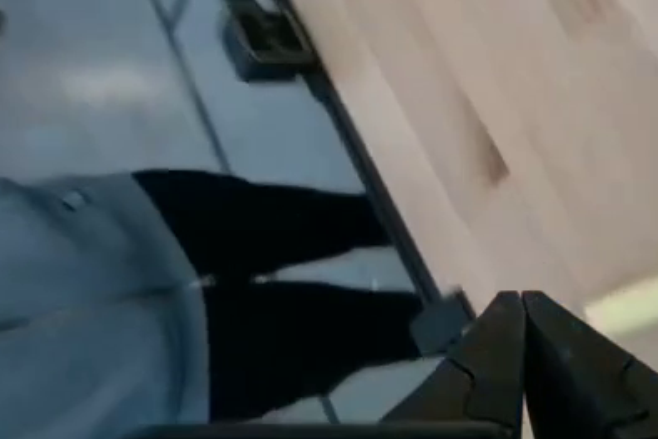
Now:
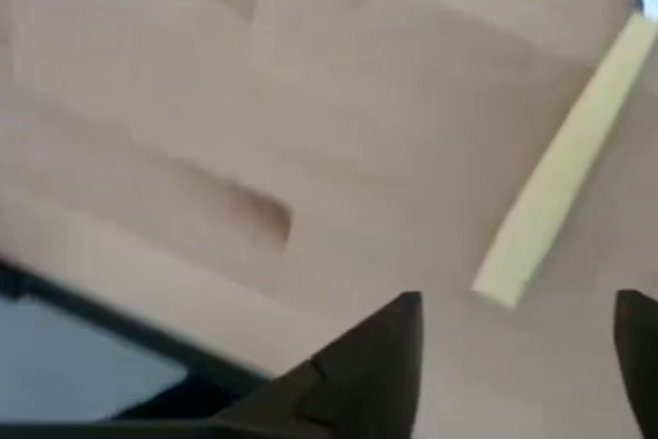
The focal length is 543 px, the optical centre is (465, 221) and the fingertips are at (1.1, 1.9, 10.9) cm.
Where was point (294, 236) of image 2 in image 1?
[501, 188]
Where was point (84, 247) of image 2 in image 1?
[366, 88]
